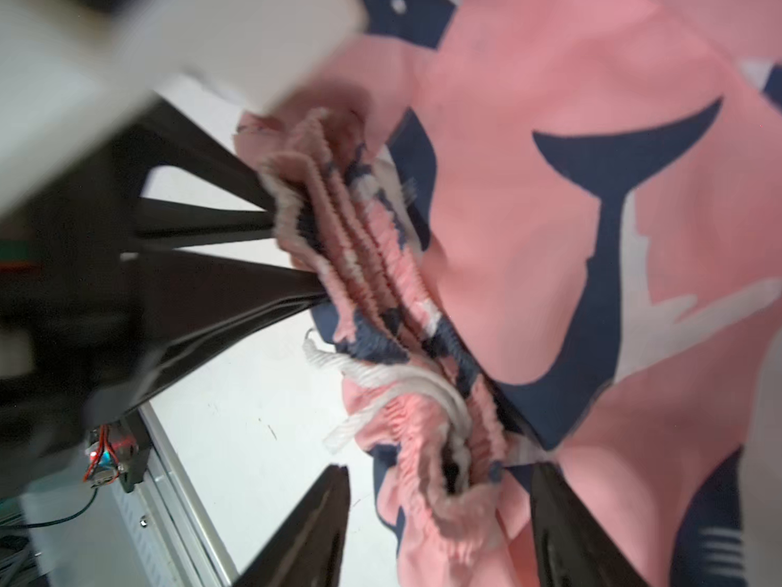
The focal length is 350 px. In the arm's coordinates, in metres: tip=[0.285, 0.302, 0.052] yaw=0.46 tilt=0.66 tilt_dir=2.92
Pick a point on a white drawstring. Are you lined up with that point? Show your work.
White drawstring: pixel (410, 379)
Where the gripper would land, going straight down: (477, 438)
Offset right in the image ≈ -0.022 m
Offset up in the image ≈ 0.018 m
Image right, in the arm's axes = (cos(yaw), sin(yaw)) = (cos(0.46), sin(0.46)) = (0.896, 0.444)
Image up, in the arm's axes = (-sin(yaw), cos(yaw)) = (-0.444, 0.896)
Move = offset right * image right + offset up * image up = -0.022 * (0.896, 0.444) + 0.018 * (-0.444, 0.896) = (-0.028, 0.006) m
New position = tip + move = (0.285, 0.302) + (-0.028, 0.006) = (0.257, 0.308) m
Distance to move = sqrt((-0.028)^2 + 0.006^2) = 0.029 m
Lined up (within 0.02 m)? 0.029 >= 0.02, so no
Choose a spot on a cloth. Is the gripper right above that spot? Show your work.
Cloth: pixel (658, 154)
Where the gripper would land, going straight down: (477, 438)
Offset right in the image ≈ 0.049 m
Offset up in the image ≈ 0.085 m
Image right, in the arm's axes = (cos(yaw), sin(yaw)) = (cos(0.46), sin(0.46)) = (0.896, 0.444)
Image up, in the arm's axes = (-sin(yaw), cos(yaw)) = (-0.444, 0.896)
Move = offset right * image right + offset up * image up = 0.049 * (0.896, 0.444) + 0.085 * (-0.444, 0.896) = (0.006, 0.098) m
New position = tip + move = (0.285, 0.302) + (0.006, 0.098) = (0.291, 0.400) m
Distance to move = sqrt(0.006^2 + 0.098^2) = 0.098 m
Lined up (within 0.02 m)? 0.098 >= 0.02, so no
